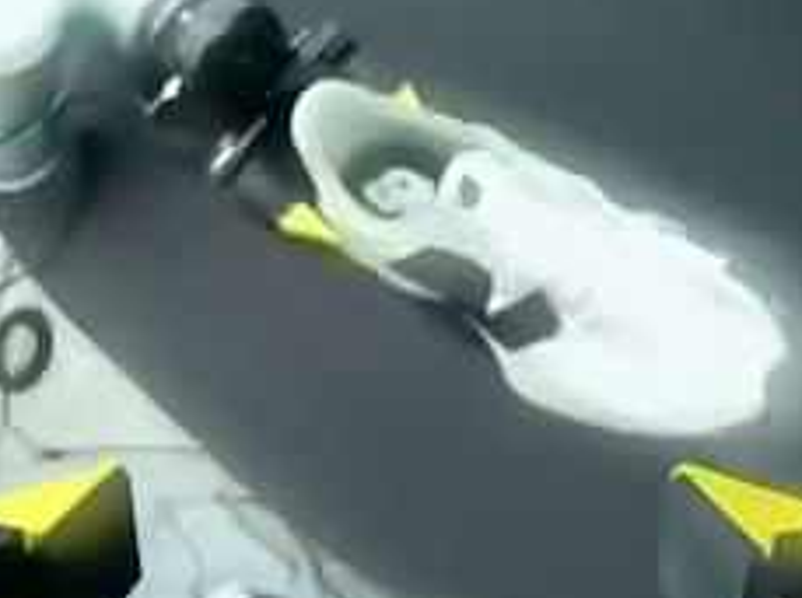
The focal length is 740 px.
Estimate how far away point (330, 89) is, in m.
0.396
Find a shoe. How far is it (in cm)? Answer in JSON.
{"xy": [625, 326], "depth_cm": 33.9}
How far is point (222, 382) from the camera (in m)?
0.463
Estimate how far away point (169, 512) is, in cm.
118.0
